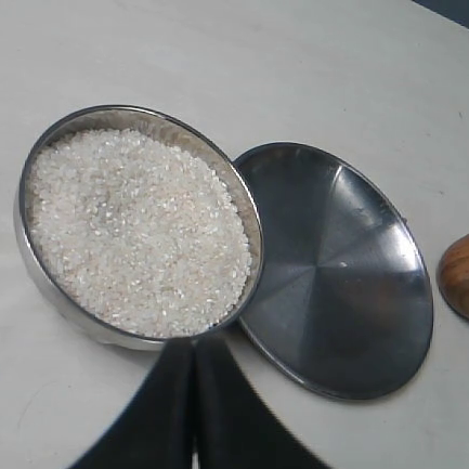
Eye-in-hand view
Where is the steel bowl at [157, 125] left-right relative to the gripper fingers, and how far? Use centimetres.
1.9 centimetres left or so.
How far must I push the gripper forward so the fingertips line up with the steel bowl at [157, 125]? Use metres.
0.215 metres.
